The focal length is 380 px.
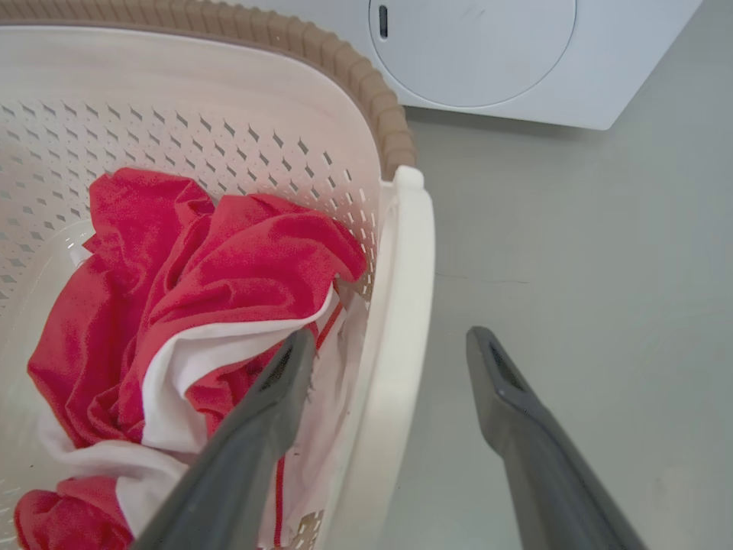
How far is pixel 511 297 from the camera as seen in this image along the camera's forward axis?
25.5cm

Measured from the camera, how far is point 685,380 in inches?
9.05

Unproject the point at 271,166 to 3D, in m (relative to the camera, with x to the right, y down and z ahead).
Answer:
(-0.045, -0.051, 0.179)

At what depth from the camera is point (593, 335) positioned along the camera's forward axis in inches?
9.62

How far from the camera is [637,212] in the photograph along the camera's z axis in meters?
0.259

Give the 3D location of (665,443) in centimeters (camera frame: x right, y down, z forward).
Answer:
(18.5, 10.4, 22.1)

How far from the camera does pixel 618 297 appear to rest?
250mm

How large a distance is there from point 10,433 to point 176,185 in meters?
0.190

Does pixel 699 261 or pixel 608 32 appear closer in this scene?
pixel 608 32

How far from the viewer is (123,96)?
0.173m

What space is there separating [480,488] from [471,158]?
0.719ft

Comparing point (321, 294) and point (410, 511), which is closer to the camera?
point (321, 294)

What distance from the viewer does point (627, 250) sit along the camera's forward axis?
0.842ft

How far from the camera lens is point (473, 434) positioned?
231 millimetres

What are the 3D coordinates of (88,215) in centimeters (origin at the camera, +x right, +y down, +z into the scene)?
(-18.2, -3.9, 25.0)

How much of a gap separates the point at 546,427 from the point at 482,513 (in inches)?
7.37

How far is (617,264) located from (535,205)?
70mm

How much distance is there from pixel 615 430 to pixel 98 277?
1.023ft

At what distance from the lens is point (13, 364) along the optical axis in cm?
24.2

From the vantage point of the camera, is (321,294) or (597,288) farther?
(597,288)

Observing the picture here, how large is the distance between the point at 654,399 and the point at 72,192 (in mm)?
386
